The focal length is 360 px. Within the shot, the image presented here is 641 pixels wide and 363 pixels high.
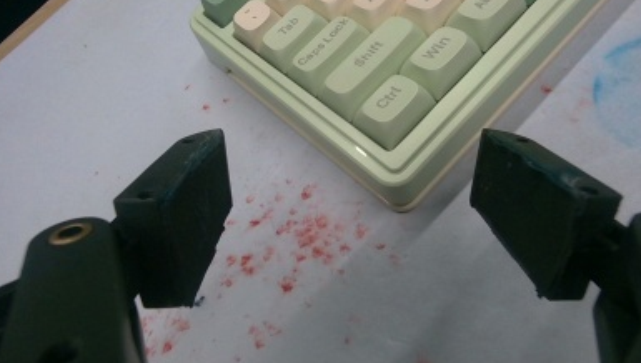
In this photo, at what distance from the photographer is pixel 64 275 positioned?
0.202 feet

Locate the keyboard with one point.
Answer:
(372,69)

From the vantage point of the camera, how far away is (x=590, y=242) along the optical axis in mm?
74

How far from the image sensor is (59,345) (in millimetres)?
50

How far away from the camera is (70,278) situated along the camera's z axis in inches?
2.40

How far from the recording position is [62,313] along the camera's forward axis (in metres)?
0.055

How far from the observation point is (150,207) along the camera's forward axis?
7.3 centimetres
